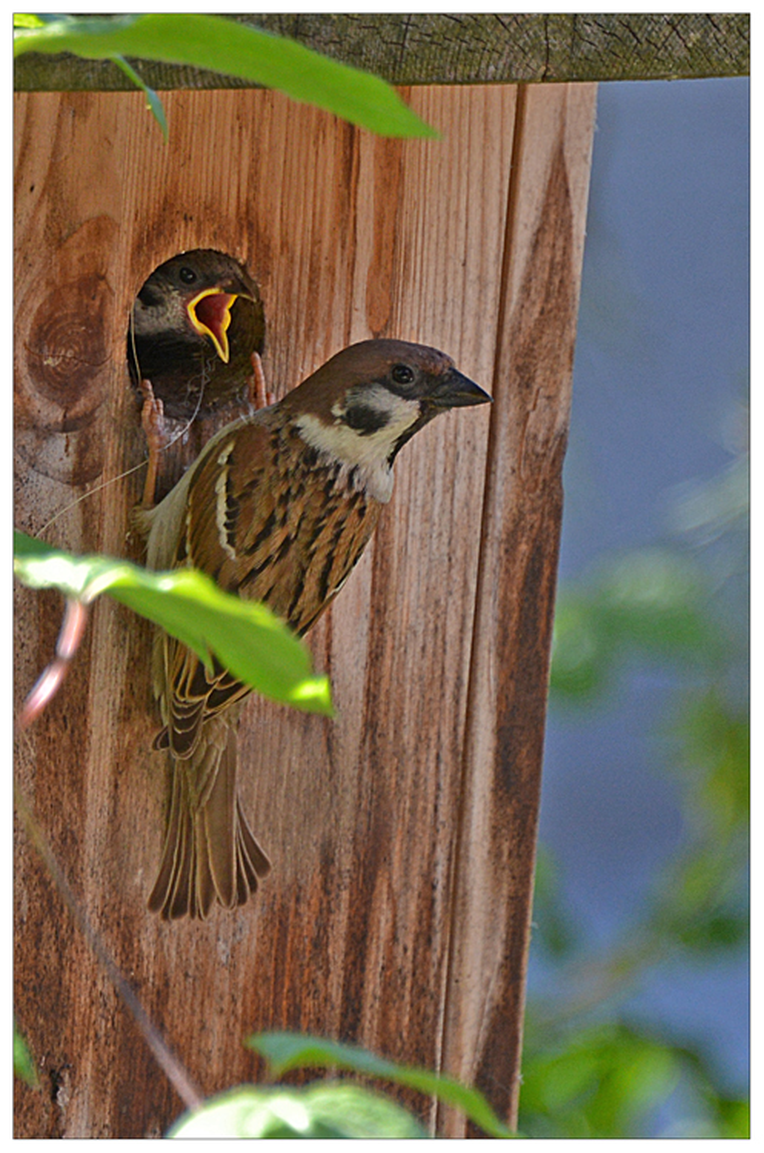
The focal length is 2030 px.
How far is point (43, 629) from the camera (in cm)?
44.6
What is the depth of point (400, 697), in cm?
50.2
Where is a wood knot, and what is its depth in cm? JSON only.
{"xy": [69, 349], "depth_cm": 44.6}
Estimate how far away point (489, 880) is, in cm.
52.0
